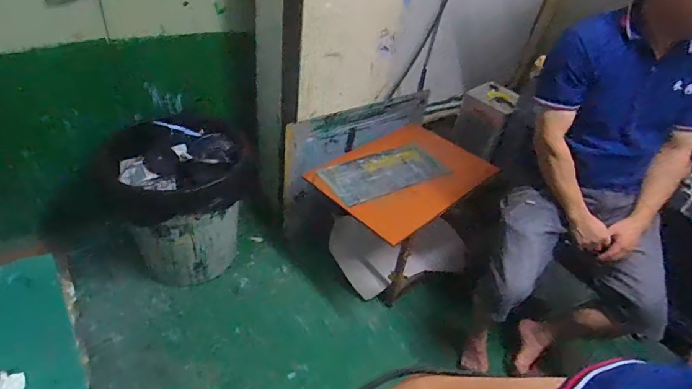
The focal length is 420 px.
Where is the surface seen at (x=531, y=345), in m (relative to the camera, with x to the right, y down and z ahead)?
(0.663, 0.539, 1.545)

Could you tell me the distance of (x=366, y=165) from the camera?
169.4 cm

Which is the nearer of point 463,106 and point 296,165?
point 296,165

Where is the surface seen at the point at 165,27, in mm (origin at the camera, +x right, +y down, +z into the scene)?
(-718, -666, 1628)

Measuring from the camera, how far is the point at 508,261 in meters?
1.241

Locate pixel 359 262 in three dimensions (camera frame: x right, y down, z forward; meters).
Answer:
(0.053, 0.279, 1.728)

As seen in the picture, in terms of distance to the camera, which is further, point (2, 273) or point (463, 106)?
point (463, 106)

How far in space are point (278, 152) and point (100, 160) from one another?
0.771m

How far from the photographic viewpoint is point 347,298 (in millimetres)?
1757

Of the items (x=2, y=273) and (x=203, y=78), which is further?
(x=203, y=78)

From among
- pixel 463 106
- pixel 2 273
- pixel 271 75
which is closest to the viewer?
pixel 2 273

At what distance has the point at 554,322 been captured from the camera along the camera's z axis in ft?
4.785

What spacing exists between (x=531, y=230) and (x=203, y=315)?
1211 mm

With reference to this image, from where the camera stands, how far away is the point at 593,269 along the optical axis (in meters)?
1.272

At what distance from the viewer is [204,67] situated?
5.703ft

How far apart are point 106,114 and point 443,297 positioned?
1.578m

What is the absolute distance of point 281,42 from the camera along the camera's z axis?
1.568 m

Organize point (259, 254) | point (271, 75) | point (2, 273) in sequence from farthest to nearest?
point (259, 254), point (271, 75), point (2, 273)

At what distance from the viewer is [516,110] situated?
6.270 ft

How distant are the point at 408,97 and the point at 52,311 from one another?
1.639 m

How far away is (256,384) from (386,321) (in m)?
0.555

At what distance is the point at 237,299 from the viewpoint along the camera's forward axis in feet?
5.532

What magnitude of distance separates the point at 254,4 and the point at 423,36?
3.873 ft
